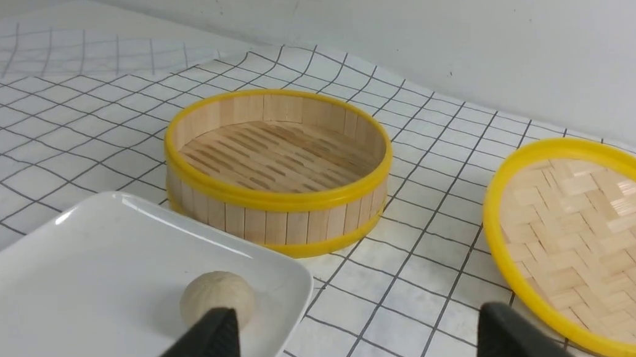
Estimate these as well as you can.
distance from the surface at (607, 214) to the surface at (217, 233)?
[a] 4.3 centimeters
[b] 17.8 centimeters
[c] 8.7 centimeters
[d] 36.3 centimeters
d
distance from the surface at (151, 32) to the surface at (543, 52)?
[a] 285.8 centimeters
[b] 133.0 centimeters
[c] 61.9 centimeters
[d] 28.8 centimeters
c
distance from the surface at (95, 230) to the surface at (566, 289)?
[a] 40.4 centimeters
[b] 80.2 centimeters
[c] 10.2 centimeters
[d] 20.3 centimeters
a
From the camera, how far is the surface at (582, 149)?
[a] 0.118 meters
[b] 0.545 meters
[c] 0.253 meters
b
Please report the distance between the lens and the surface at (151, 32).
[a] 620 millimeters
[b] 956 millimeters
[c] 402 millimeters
b
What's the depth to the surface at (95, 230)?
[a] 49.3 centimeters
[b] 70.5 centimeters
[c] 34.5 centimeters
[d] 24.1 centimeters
a
